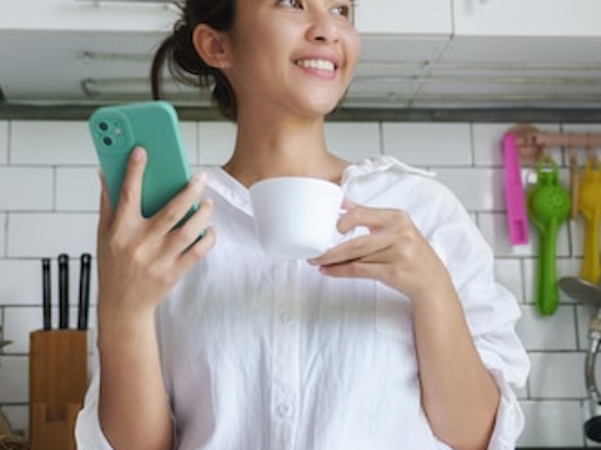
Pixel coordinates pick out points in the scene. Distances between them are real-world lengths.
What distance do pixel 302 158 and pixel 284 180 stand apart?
13.4 inches

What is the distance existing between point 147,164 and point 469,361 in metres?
0.40

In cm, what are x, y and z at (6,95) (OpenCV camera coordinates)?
(-58, -25, 224)

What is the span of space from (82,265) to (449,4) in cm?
79

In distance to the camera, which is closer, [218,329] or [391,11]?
[218,329]

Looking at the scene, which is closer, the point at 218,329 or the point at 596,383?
the point at 218,329

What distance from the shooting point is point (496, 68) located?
220 centimetres

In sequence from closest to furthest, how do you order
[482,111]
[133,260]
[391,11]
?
[133,260] < [391,11] < [482,111]

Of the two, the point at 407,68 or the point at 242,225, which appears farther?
the point at 407,68

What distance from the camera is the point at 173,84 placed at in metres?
2.16

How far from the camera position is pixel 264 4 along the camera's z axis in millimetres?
1340

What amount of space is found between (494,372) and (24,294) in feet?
3.87

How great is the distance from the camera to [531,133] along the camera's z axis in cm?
237

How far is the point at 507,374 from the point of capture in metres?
1.31

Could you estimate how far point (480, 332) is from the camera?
4.34ft

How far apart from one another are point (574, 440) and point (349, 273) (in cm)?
129

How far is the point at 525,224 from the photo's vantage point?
232cm

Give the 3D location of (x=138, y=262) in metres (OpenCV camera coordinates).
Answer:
(-0.16, 0.04, 1.14)

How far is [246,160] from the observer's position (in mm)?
1398

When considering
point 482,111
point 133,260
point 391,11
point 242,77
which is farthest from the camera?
point 482,111

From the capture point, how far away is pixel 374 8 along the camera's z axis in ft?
6.59

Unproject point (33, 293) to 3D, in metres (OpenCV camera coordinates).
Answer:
(-0.51, 0.13, 2.21)

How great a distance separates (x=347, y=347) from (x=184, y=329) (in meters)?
0.19
